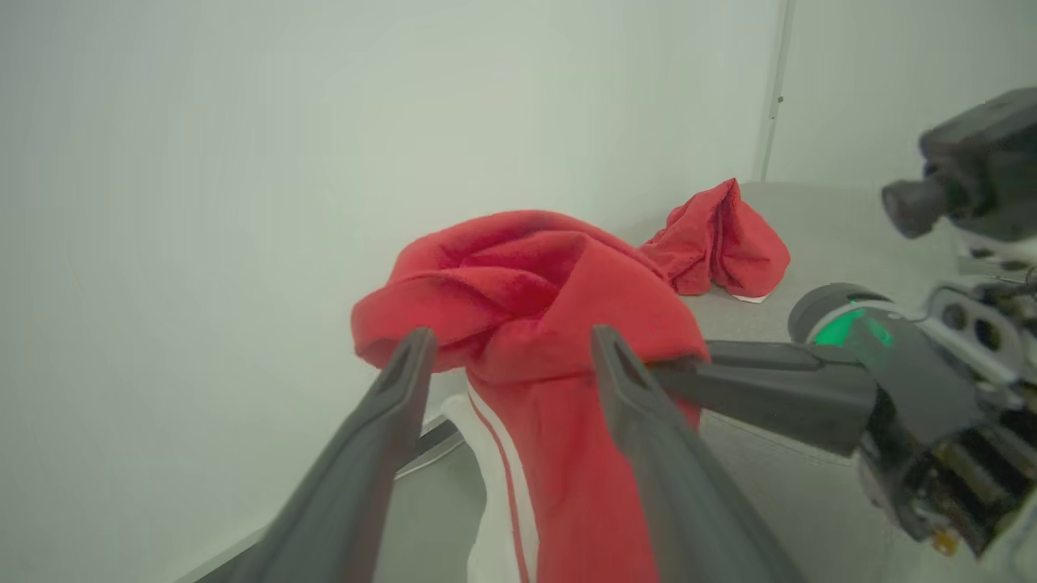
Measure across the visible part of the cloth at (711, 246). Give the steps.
True size: about 15.2 cm
Opposite edges: (681, 205), (754, 302)
Apparent size = sqrt((754 - 681)^2 + (302 - 205)^2) = 121 px
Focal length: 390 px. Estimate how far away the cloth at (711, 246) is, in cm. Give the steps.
Distance = focal length * true size / apparent size = 390 * 15.2 / 121 = 49.0 cm
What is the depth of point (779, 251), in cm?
50.8
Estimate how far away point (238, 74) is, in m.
0.415
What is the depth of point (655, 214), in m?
1.184
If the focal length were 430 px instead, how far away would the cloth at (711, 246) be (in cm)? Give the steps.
Distance = focal length * true size / apparent size = 430 * 15.2 / 121 = 54.0 cm
